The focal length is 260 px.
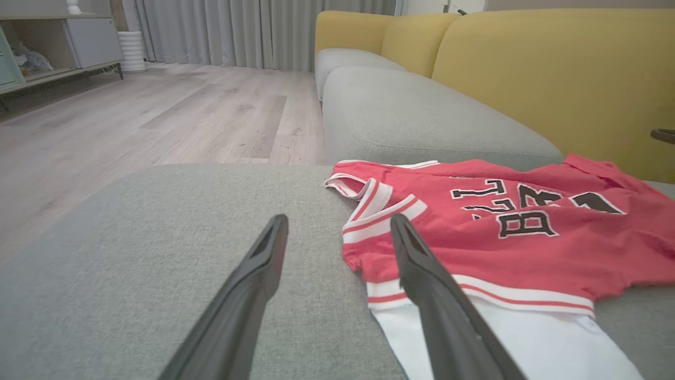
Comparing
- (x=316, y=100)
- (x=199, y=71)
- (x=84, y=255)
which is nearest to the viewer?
(x=84, y=255)

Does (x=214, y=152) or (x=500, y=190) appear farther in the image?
(x=214, y=152)

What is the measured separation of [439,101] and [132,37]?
2932 millimetres

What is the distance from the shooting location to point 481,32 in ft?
3.439

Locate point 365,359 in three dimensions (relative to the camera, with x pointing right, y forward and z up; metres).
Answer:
(0.016, 0.145, -0.090)

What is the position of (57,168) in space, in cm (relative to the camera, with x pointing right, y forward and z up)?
(-109.5, 95.2, 12.9)

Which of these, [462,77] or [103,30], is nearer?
[462,77]

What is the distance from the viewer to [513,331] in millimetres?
155

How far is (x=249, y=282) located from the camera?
0.238ft

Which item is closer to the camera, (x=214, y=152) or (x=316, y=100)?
(x=214, y=152)

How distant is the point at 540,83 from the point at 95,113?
85.68 inches

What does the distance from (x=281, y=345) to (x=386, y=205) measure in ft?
0.433

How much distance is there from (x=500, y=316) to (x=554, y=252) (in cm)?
9.9

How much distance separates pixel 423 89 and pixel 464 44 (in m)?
0.484

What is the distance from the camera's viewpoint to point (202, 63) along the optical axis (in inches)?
122.43

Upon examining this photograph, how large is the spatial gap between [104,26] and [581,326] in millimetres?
2992

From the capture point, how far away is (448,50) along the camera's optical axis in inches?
50.85

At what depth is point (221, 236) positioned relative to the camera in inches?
8.72

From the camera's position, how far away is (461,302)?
2.62 inches

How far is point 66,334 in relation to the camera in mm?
147

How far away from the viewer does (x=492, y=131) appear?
62.2 cm

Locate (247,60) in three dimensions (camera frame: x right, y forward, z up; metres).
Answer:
(-1.113, 3.146, 1.742)

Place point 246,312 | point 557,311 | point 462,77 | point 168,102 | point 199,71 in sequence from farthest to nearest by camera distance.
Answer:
point 199,71 > point 168,102 > point 462,77 > point 557,311 > point 246,312
